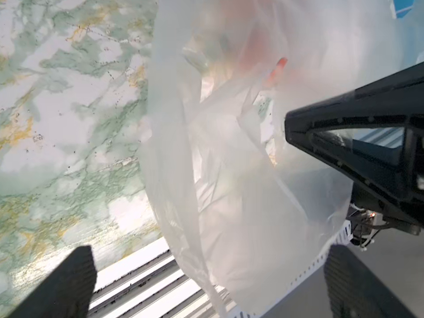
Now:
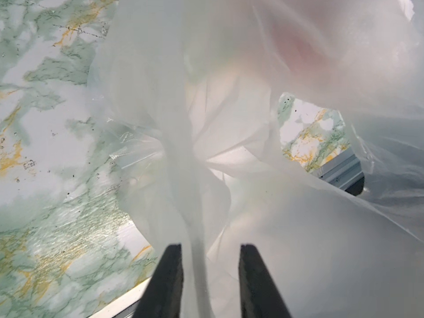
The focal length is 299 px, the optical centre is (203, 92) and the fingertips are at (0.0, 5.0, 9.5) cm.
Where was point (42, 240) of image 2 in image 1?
[44, 206]
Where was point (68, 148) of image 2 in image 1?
[72, 127]
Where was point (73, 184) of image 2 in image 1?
[74, 159]
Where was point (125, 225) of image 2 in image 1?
[116, 200]
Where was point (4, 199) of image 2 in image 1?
[14, 166]
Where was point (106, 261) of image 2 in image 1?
[97, 231]
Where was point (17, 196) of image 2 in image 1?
[25, 164]
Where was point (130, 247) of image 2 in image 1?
[119, 221]
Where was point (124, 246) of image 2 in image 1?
[114, 220]
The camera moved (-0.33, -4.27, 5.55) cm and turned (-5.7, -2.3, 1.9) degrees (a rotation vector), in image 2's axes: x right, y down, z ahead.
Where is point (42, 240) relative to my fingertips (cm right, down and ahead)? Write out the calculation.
Match in image 1: (44, 206)
Lens distortion: small
Corrected for the turn = (44, 206) rotated by (5.7, 2.3, -1.9) degrees = (67, 176)
Disparity in y = 176 − 240 = -64 px
Pixels from centre = 176 − 92 = 84 px
Depth = (focal length × move down − pixels from centre × move ahead) ÷ disparity = (299 × (-4.27) − 84 × 5.55) ÷ (-64) = (-1276.73 − 466.2) ÷ (-64) = -1742.93 ÷ (-64) = 27.2 cm
Right of the camera ≈ -14.7 cm
Down from the camera ≈ 12.7 cm
Offset = (right, down, depth) − fingertips = (-14.7, 12.7, 27.2) − (0.0, 5.0, 9.5) = (-14.7, 7.7, 17.7) cm
Would closing now pinch that exact spot? no
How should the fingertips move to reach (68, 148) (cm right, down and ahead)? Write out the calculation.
Match in image 1: (72, 127)
Lens distortion: small
Corrected for the turn = (72, 127) rotated by (5.7, 2.3, -1.9) degrees = (88, 101)
Disparity in y = 101 − 148 = -47 px
Pixels from centre = 101 − 92 = 9 px
Depth = (focal length × move down − pixels from centre × move ahead) ÷ disparity = (299 × (-4.27) − 9 × 5.55) ÷ (-47) = (-1276.73 − 49.95) ÷ (-47) = -1326.68 ÷ (-47) = 28.2 cm
Right of the camera ≈ -12.8 cm
Down from the camera ≈ 4.9 cm
Offset = (right, down, depth) − fingertips = (-12.8, 4.9, 28.2) − (0.0, 5.0, 9.5) = (-12.8, -0.1, 18.7) cm
Would closing now pinch that exact spot? no
